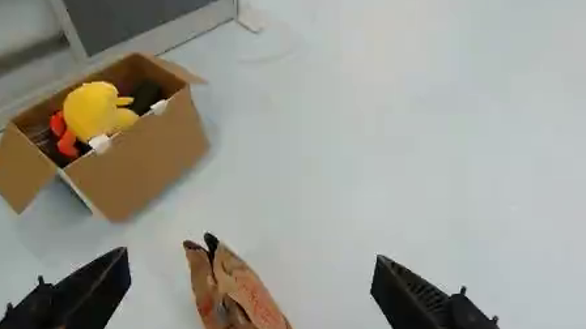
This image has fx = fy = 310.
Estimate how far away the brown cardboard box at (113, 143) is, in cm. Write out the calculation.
Actual size ≈ 57.9 cm
Opposite edges: (6, 201), (193, 101)
Size in the image = √((193 − 6)² + (201 − 101)²) = 212 px
Distance from the camera = focal length × actual size / size in the image = 310 × 57.9 / 212 = 84.7 cm
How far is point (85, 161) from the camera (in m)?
0.796
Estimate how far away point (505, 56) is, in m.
1.549
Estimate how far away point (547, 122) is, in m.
1.288
